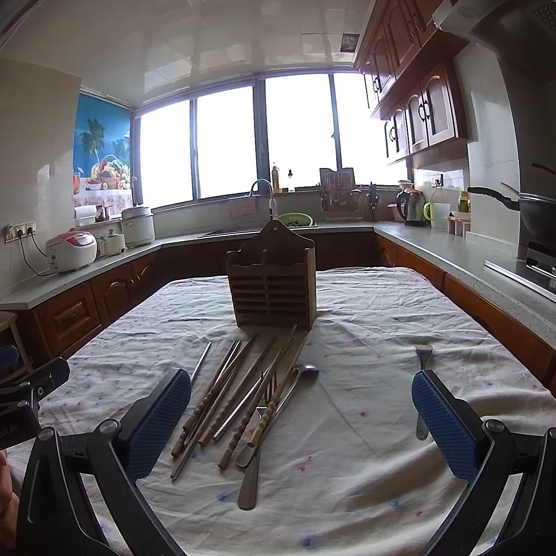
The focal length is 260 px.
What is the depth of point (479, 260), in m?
0.633
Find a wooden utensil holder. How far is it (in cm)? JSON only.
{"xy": [272, 271], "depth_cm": 43.2}
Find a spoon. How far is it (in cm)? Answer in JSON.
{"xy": [246, 456], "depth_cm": 20.7}
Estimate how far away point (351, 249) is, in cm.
157.0
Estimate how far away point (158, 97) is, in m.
1.825
